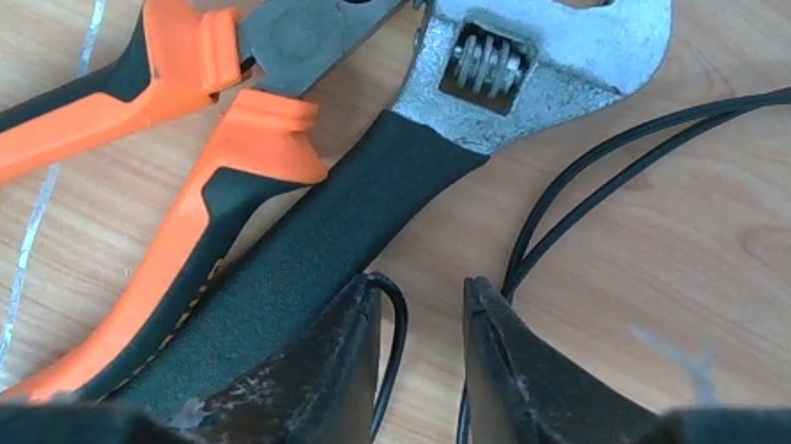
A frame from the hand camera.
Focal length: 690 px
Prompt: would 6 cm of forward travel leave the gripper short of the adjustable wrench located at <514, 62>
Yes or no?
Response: No

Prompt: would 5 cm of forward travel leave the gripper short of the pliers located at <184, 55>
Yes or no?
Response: No

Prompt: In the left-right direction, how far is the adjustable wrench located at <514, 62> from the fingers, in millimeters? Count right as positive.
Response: 24

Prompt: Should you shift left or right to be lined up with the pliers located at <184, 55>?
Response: left

